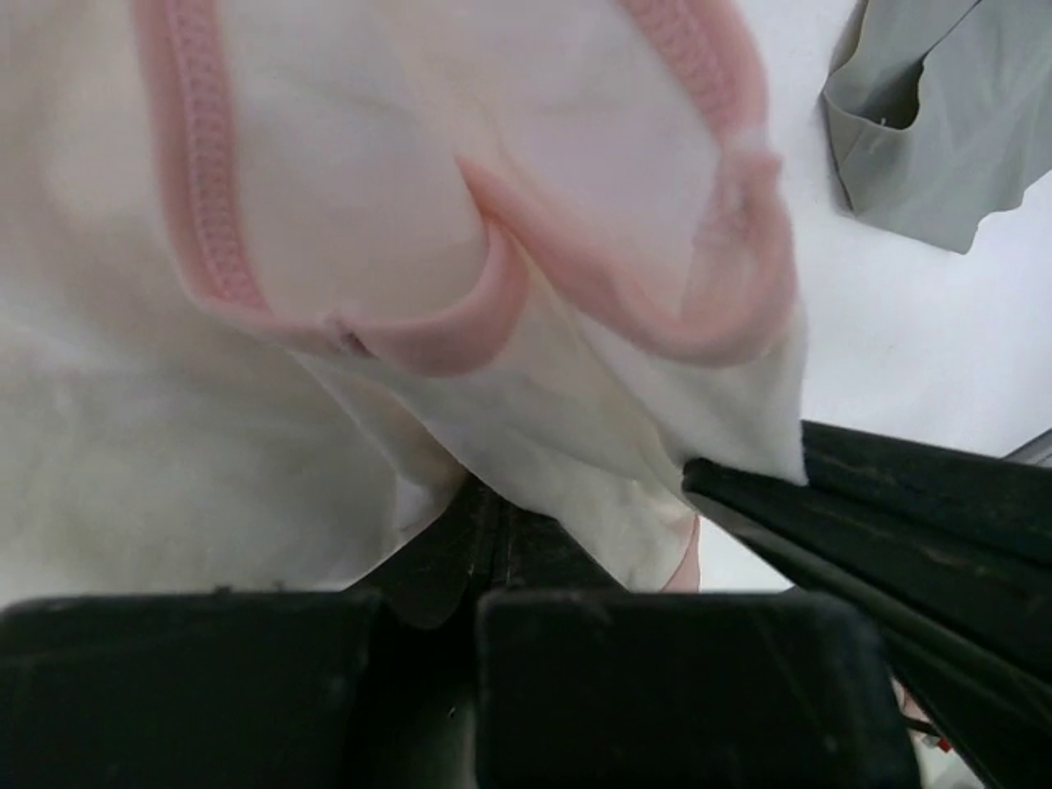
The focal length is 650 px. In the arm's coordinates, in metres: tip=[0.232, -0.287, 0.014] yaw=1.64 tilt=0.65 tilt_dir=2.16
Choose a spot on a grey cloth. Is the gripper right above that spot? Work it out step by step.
Grey cloth: at (941, 99)
Going straight down, the gripper lands at: (491, 460)
Offset right in the image ≈ 0.134 m
Offset up in the image ≈ 0.070 m
Image right, in the arm's axes = (cos(yaw), sin(yaw)) = (cos(1.64), sin(1.64)) = (-0.069, 0.998)
Image up, in the arm's axes = (-sin(yaw), cos(yaw)) = (-0.998, -0.069)
Move = offset right × image right + offset up × image up = 0.134 × (-0.069, 0.998) + 0.070 × (-0.998, -0.069) = (-0.079, 0.129) m
Target = tip + move = (0.232, -0.287) + (-0.079, 0.129) = (0.153, -0.158) m
Length of the move = √((-0.079)² + 0.129²) = 0.151 m
Lined up (within 0.02 m)? 0.151 ≥ 0.02, so no
